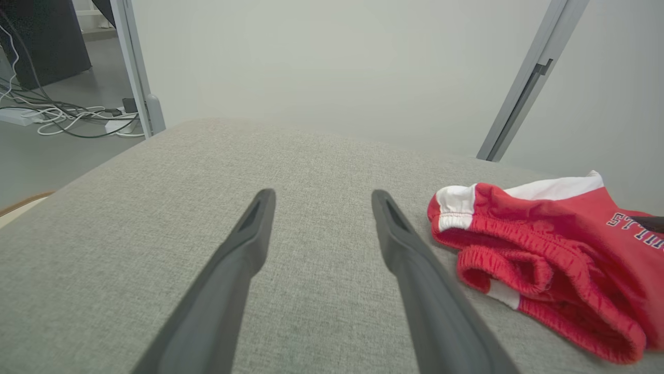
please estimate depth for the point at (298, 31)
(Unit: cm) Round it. I'd estimate 61 cm.
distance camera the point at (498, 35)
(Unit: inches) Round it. It's 21 in away.
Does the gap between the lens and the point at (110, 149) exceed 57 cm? yep
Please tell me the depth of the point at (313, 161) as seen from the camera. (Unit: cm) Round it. Roughly 32 cm from the viewpoint.
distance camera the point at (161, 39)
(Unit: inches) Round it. About 27 in from the camera.
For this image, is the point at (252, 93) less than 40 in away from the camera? yep
